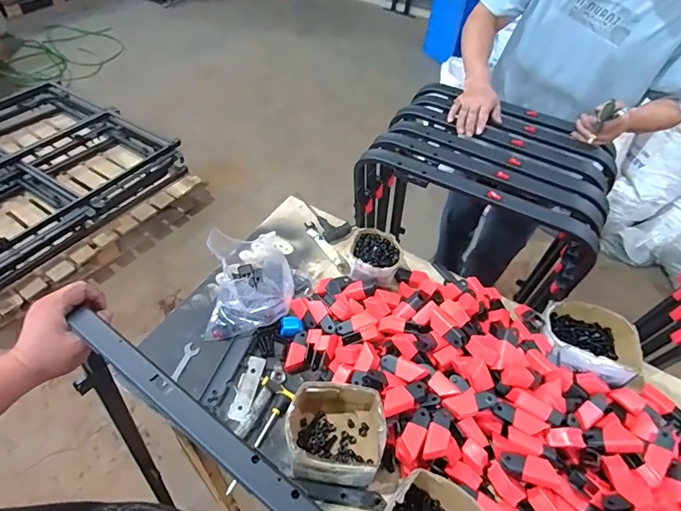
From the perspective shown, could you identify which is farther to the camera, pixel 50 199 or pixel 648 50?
pixel 50 199

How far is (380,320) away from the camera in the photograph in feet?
2.802

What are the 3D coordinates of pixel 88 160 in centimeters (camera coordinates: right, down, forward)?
(-131.7, -49.4, 216.1)

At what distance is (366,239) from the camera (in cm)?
99.6

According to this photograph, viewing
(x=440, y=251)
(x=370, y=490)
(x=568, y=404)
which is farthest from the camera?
(x=440, y=251)

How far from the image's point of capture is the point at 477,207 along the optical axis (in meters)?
1.648

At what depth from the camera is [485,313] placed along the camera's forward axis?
2.953ft

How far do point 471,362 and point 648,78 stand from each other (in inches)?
32.59

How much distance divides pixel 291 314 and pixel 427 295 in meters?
0.286

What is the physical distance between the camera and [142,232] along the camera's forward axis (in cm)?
208.4

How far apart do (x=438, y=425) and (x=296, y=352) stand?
0.288m

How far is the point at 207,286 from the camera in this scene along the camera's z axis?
0.936m

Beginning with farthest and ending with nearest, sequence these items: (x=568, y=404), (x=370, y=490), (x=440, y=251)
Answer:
1. (x=440, y=251)
2. (x=568, y=404)
3. (x=370, y=490)

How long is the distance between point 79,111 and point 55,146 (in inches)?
18.13

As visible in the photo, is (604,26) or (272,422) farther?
(604,26)

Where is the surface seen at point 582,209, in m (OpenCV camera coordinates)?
(0.484, -0.092, 0.862)

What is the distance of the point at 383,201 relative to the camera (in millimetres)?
1261

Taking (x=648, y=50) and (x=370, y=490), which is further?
(x=648, y=50)

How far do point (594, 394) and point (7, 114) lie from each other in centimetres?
286.8

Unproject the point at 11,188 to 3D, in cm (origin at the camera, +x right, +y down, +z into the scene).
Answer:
(-151.0, -30.5, 189.0)

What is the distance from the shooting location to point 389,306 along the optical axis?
2.927 feet

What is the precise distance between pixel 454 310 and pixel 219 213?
171.1cm

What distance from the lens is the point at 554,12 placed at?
1.043 metres
